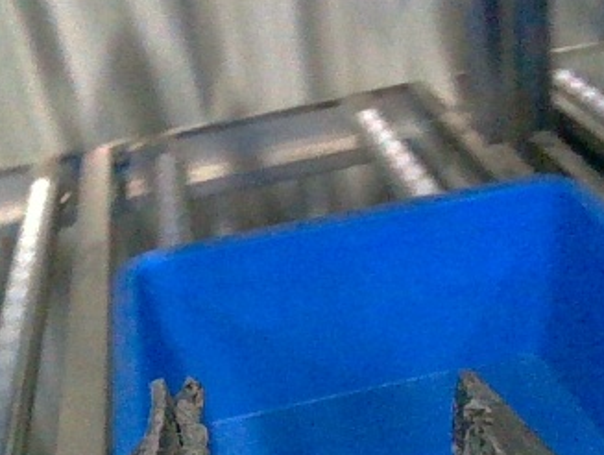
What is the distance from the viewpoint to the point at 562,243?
598mm

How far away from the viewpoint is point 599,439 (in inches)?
21.78

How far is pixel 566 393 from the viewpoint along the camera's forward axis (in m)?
0.599

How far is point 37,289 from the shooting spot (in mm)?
823

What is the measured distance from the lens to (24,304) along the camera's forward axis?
79.1cm

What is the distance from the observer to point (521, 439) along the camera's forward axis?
84mm

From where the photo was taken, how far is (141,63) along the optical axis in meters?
1.013

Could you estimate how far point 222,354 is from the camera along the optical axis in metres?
0.595
